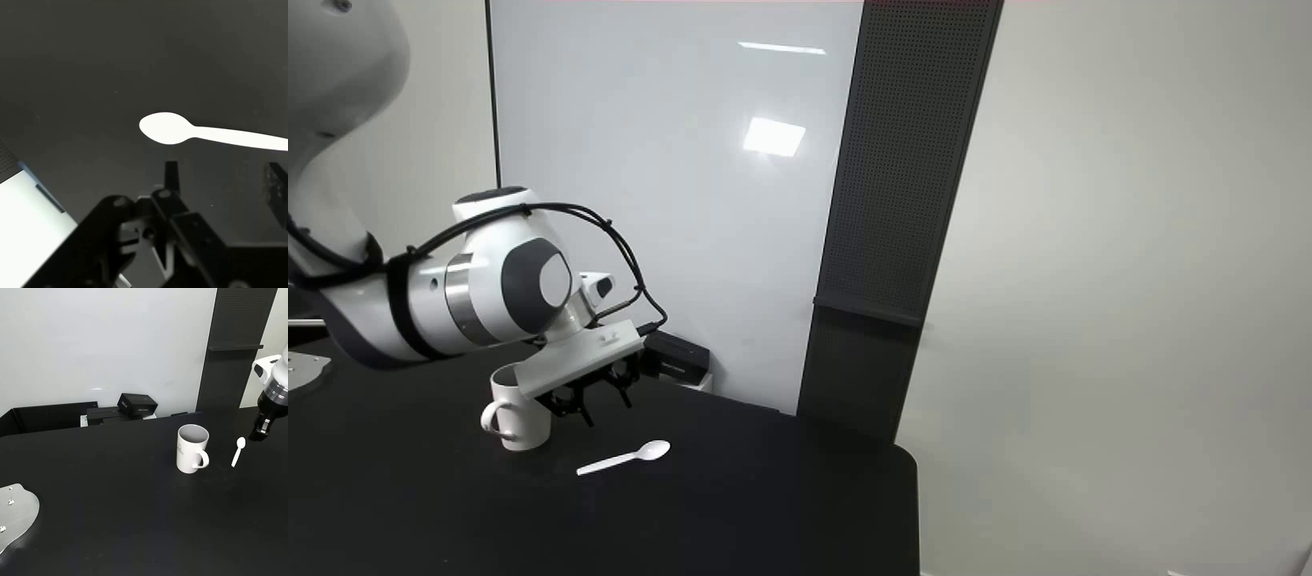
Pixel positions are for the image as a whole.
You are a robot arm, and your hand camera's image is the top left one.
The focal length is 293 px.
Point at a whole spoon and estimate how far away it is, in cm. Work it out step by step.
Pixel: (243, 137)
Endpoints: (138, 126), (281, 137)
Size in the image = √((281 - 138)² + (137 - 126)²) = 143 px
Physical size ≈ 14.3 cm
Distance = focal length · physical size / size in the image = 293 · 14.3 / 143 = 29.3 cm
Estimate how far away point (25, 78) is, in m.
0.34
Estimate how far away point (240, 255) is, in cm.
8.4
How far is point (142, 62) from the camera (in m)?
0.28
